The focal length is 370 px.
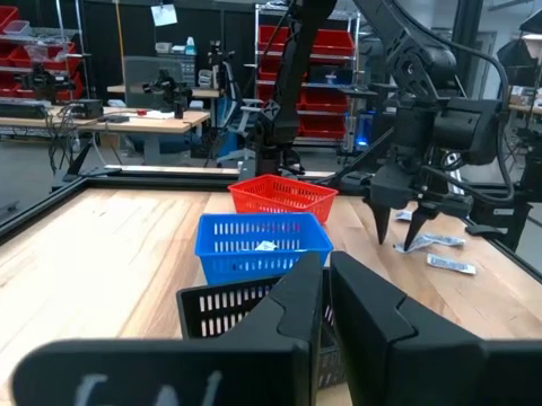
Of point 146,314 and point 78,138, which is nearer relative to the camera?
point 146,314

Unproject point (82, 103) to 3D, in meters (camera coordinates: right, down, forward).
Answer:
(-1.089, -0.581, 2.189)

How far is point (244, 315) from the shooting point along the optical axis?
34.9 cm

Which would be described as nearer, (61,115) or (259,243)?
(259,243)

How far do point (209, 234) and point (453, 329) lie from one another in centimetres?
42.9

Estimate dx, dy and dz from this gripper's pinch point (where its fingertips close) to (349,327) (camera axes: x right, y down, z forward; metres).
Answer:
(0.001, 0.008, -0.026)

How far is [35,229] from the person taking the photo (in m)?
0.579

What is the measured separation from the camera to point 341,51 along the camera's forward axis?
15.524 ft

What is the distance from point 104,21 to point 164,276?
5263mm

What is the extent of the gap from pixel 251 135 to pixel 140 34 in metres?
4.765

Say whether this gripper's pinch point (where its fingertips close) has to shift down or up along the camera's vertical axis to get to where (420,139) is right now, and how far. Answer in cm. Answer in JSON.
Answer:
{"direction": "up", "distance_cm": 10.3}

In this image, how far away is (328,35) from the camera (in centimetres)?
472.7

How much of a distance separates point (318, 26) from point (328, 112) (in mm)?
4510

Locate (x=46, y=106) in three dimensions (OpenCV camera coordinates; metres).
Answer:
(-1.362, -0.588, 2.306)

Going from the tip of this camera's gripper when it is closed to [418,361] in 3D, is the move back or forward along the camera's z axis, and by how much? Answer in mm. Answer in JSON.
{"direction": "back", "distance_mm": 59}

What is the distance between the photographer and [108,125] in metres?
2.072

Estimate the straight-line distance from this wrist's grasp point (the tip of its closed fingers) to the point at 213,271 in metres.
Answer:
0.312

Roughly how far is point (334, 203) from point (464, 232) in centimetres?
24.5

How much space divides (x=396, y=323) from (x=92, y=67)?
5665 millimetres

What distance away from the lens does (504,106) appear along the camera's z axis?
408 mm

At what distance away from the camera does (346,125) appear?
498.2 cm

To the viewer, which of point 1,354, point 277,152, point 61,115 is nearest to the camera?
point 1,354

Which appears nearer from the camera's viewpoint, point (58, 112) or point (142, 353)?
point (142, 353)

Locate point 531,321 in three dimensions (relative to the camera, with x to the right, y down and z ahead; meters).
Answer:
(0.286, 0.131, 0.379)

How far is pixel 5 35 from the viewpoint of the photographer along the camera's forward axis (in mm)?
4614

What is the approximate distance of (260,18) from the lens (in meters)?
4.644

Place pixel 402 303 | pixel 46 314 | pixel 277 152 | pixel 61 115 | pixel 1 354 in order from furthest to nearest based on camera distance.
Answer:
pixel 61 115, pixel 277 152, pixel 46 314, pixel 1 354, pixel 402 303
